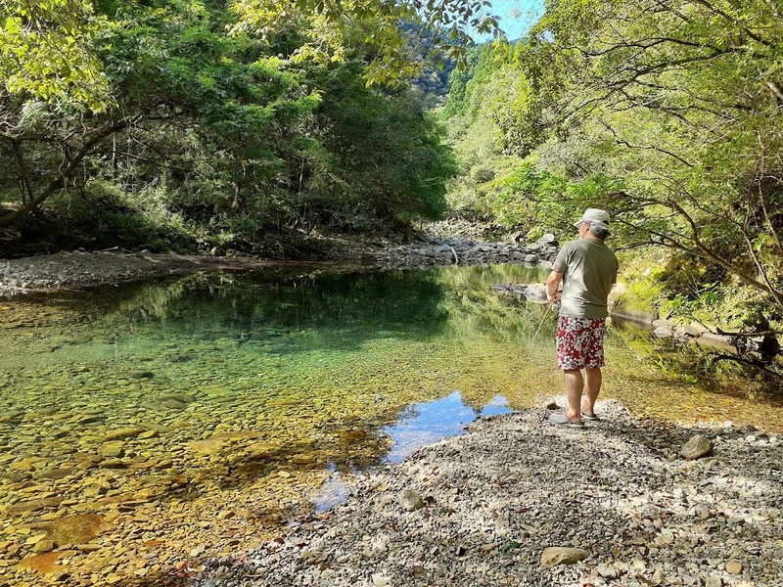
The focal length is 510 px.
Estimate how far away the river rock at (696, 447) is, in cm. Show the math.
Endpoints: (681, 448), (713, 448)
True size ≈ 26.0 cm
Size in the image = 713 − 681 = 32 px
Distance from the camera = focal length × true size ÷ size in the image = 510 × 26.0 ÷ 32 = 414.4 cm
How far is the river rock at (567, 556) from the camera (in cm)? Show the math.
Endpoints: (540, 558), (588, 552)
True size ≈ 25.4 cm
Size in the image = √((588 − 540)² + (558 − 552)²) = 48 px
Distance from the camera = focal length × true size ÷ size in the image = 510 × 25.4 ÷ 48 = 269.9 cm
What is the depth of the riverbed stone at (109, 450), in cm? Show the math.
Endpoints: (97, 450), (124, 449)
True size ≈ 25.0 cm
Size in the image = √((124 − 97)² + (450 − 449)²) = 27 px
Distance from the camera = focal length × true size ÷ size in the image = 510 × 25.0 ÷ 27 = 472.2 cm
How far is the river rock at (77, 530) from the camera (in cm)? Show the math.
Endpoints: (49, 532), (105, 525)
True size ≈ 39.1 cm
Size in the image = √((105 − 49)² + (532 − 525)²) = 56 px
Distance from the camera = focal length × true size ÷ size in the image = 510 × 39.1 ÷ 56 = 356.1 cm
